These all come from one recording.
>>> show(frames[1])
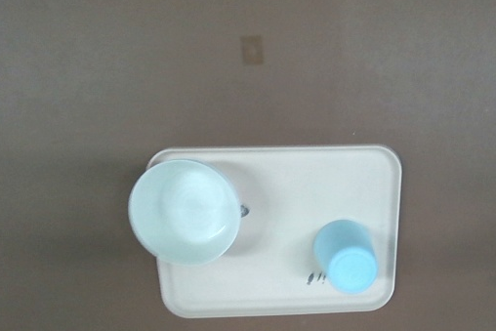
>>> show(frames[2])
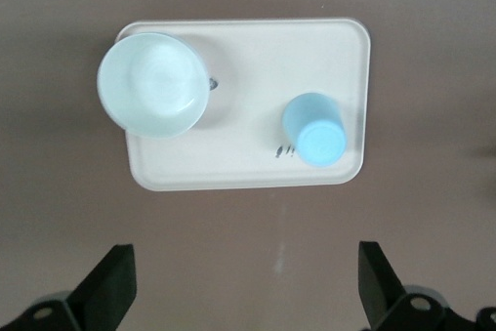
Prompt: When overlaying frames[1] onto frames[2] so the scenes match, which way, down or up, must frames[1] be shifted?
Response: up

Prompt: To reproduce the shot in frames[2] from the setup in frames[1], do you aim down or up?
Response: down

